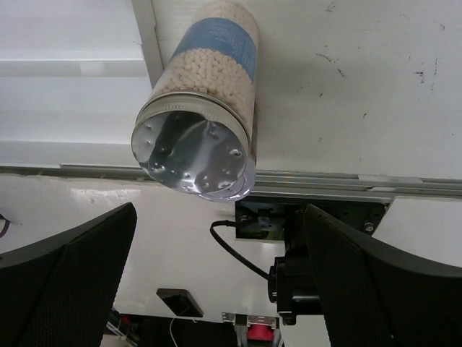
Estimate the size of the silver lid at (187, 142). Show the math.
Real size ≈ 5.4 cm
Edge pixels: (136, 126), (245, 162)
Size in the image = √((245 − 136)² + (162 − 126)²) = 115 px
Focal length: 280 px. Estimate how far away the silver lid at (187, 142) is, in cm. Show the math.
Distance = focal length × real size / size in the image = 280 × 5.4 / 115 = 13.1 cm
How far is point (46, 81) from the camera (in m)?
0.280
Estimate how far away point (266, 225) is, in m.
0.428
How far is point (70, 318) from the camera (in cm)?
8.9
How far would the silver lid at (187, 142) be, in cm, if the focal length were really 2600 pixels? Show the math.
Distance = focal length × real size / size in the image = 2600 × 5.4 / 115 = 122.1 cm
